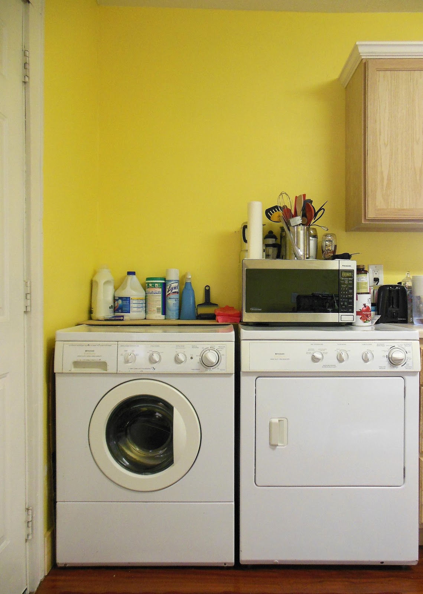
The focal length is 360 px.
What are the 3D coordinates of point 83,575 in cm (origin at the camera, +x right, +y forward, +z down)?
(-50, 141, 108)

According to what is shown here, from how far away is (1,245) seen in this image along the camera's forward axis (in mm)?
1210

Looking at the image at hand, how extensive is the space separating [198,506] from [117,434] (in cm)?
42

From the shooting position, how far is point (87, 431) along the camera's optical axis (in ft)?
4.63

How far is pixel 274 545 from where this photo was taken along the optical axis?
1.42 m

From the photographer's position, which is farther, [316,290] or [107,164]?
[107,164]

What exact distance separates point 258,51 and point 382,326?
1.70m

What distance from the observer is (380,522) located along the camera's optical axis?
1419 millimetres

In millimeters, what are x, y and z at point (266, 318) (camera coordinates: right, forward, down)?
(257, 1685, 99)

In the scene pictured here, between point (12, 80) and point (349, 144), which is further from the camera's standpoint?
point (349, 144)

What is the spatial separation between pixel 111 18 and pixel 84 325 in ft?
5.82

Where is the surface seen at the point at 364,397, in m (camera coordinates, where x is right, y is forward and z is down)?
(0.61, 1.43, 0.40)

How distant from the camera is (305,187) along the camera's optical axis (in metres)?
2.11

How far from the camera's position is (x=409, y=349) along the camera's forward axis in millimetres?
1444

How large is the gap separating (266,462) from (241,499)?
18 cm

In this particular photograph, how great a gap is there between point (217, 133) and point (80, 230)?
0.96m

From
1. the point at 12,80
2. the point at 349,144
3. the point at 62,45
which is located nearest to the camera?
the point at 12,80

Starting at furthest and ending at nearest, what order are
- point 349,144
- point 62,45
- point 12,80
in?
1. point 349,144
2. point 62,45
3. point 12,80

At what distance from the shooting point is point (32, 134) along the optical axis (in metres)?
1.33

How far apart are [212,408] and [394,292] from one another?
3.88ft

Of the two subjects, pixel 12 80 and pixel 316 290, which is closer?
pixel 12 80

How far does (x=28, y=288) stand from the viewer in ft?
4.39

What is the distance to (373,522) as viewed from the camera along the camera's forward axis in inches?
55.9
